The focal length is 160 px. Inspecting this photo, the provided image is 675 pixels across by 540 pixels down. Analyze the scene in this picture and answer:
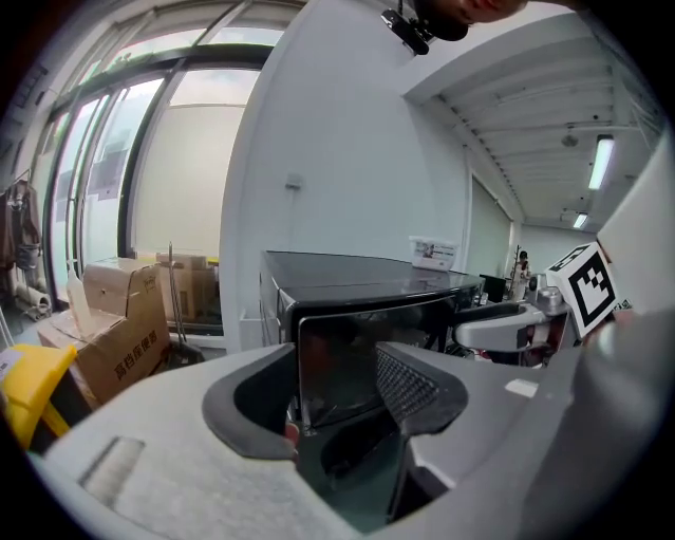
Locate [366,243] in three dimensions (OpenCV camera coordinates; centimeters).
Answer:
(19.2, -17.9, 105.4)

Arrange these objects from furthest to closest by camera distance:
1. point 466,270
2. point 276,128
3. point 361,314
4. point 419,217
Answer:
point 466,270
point 419,217
point 276,128
point 361,314

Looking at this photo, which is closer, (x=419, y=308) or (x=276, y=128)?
(x=419, y=308)

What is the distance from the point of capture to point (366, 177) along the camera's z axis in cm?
96.4

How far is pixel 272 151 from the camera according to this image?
28.62 inches

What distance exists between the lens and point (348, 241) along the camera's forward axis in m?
1.00

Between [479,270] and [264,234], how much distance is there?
9.928 feet

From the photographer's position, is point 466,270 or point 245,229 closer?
point 245,229

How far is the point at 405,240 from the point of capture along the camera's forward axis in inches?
46.90

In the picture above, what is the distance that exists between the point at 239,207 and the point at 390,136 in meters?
1.17

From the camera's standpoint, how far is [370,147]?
0.93m

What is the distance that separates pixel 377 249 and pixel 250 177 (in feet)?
2.99

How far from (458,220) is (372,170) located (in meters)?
1.25

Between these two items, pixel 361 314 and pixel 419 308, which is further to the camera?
pixel 419 308

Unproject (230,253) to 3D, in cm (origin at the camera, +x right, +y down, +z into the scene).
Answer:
(-56.5, -8.9, 75.1)

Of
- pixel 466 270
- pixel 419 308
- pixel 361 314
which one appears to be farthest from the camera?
pixel 466 270

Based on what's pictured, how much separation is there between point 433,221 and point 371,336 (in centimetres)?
153.5

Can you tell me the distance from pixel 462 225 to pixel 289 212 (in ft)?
6.13

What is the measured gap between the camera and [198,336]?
98.7cm

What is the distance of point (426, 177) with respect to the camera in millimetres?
1178

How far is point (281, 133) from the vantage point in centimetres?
71.9

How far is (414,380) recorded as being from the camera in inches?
2.71

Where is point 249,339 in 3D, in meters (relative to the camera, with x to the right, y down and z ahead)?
(-0.449, 0.358, 0.720)
